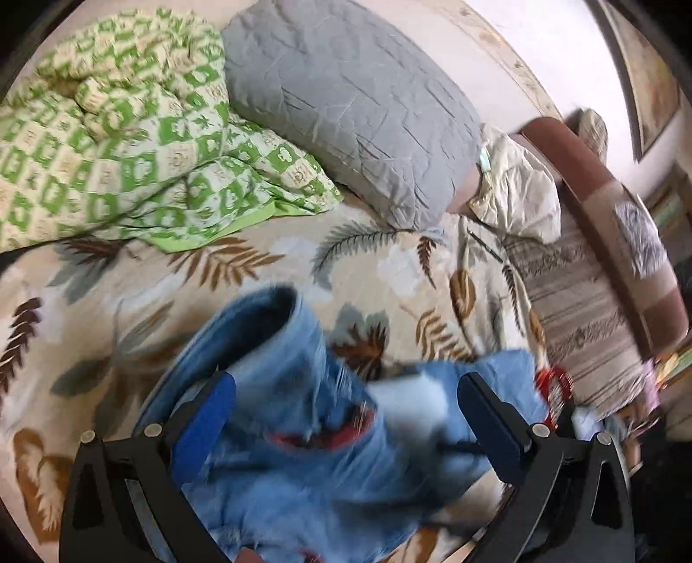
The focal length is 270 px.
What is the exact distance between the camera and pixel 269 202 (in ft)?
1.186

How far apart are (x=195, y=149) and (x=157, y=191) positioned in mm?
65

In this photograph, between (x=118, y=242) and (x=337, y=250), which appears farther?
(x=337, y=250)

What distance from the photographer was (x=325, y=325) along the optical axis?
0.325 m

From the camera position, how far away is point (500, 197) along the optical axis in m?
0.665

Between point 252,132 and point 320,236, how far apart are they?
19.9 centimetres

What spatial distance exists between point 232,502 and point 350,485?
0.330 ft

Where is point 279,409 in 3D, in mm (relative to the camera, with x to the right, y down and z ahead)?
(-46, 79, 170)

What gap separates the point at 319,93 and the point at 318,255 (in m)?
0.252

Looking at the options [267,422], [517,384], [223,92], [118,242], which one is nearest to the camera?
[267,422]

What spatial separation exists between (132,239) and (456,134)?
0.586 meters

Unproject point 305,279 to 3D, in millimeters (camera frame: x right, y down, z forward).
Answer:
(-50, -23, 346)

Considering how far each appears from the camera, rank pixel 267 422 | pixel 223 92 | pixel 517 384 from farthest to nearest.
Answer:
pixel 517 384 > pixel 223 92 > pixel 267 422

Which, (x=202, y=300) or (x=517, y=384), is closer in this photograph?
(x=202, y=300)

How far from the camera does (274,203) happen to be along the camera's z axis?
1.215ft

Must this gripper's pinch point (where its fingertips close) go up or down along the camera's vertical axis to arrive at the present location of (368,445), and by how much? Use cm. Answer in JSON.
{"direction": "down", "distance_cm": 8.7}

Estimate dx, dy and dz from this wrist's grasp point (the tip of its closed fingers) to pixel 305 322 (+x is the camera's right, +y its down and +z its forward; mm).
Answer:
(-25, -19, 39)

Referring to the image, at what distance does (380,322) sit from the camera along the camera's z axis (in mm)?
371

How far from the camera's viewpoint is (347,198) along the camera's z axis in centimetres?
48.5

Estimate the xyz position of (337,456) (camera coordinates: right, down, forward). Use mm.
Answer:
(-6, 126, 183)

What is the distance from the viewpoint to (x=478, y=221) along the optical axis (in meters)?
0.746

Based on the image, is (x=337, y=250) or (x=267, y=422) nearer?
(x=267, y=422)

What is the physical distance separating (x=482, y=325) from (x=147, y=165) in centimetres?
59.2

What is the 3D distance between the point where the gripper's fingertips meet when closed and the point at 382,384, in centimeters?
14.1

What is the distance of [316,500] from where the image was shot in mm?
176

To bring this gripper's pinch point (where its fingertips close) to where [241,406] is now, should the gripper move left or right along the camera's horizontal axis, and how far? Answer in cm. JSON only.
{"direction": "left", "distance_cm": 7.0}

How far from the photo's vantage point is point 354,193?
497 millimetres
